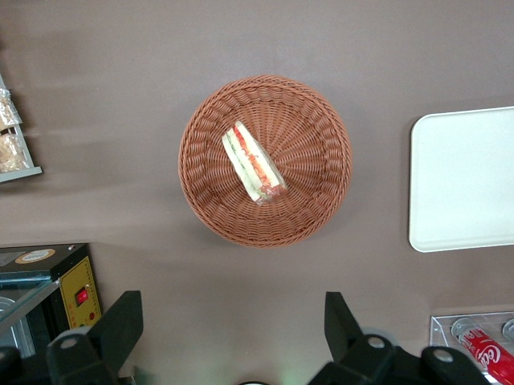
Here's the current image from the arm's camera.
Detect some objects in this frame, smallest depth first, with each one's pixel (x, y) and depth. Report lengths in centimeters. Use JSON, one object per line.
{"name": "wrapped sandwich", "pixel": [261, 179], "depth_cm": 46.6}
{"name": "plastic-wrapped bread", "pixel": [12, 157], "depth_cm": 55.6}
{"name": "round wicker basket", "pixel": [307, 141], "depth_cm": 55.7}
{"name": "red soda bottle", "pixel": [498, 362], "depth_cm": 56.3}
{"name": "gray rack", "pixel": [32, 169], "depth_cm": 56.6}
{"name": "white rectangular tray", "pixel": [462, 163], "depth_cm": 57.6}

